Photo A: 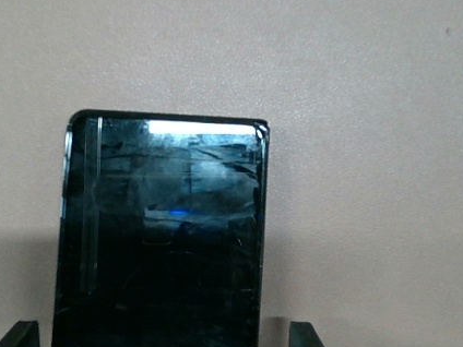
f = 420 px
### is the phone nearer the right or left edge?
left

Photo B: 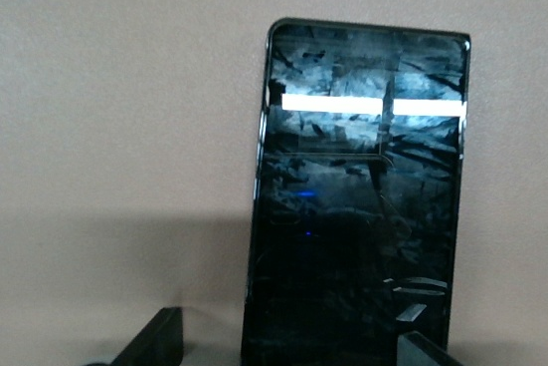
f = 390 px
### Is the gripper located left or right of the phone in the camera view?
left

